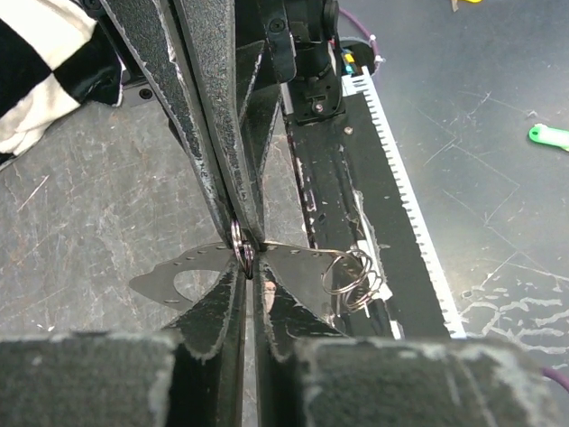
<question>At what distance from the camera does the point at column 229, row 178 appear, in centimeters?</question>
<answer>12.0</answer>
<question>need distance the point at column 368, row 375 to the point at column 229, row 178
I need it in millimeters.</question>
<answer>94</answer>
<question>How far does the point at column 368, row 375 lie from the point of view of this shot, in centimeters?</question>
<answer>3.2</answer>
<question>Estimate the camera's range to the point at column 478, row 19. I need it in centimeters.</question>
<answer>59.2</answer>
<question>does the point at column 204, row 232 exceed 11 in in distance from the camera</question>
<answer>yes</answer>
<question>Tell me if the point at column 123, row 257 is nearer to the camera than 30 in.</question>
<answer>yes</answer>
